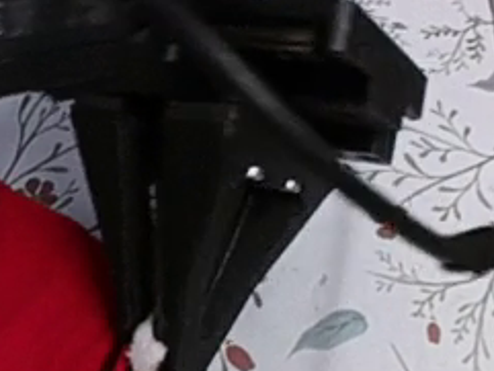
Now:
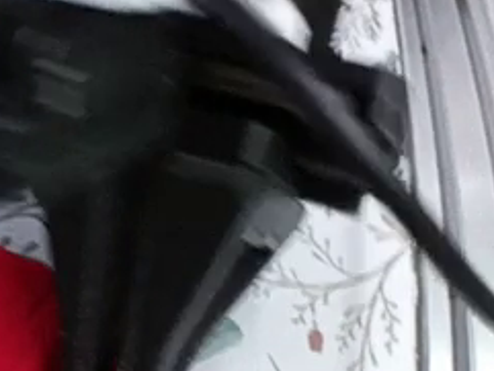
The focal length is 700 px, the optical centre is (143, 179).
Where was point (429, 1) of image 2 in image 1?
out of view
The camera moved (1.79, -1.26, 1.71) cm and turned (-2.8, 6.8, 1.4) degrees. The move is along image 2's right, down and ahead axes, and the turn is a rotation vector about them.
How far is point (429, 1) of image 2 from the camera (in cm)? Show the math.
Match in image 1: out of view, so can't triangulate
Depth ≈ 35.9 cm
